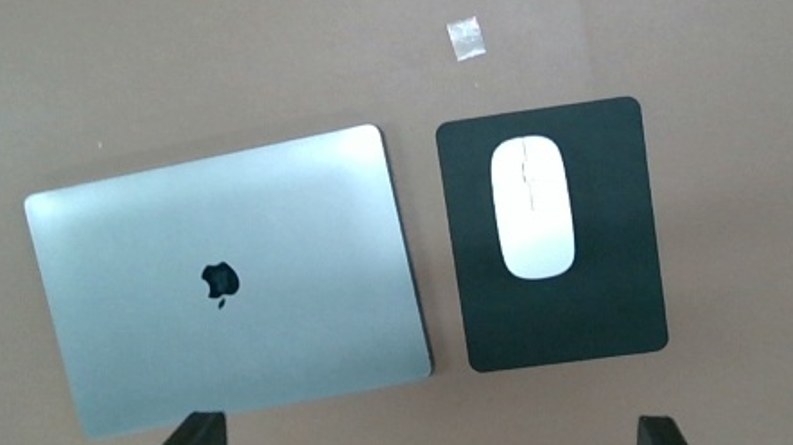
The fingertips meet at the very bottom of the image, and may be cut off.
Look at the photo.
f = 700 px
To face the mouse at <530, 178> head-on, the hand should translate 5.1 cm right and 2.1 cm up.
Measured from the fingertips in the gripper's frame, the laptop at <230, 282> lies 19.2 cm left, 6.5 cm down and 39.7 cm forward.
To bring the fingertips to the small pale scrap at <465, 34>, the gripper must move 0.0 cm right, 13.4 cm up and 39.9 cm forward.
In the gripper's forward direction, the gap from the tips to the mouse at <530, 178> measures 38.6 cm.
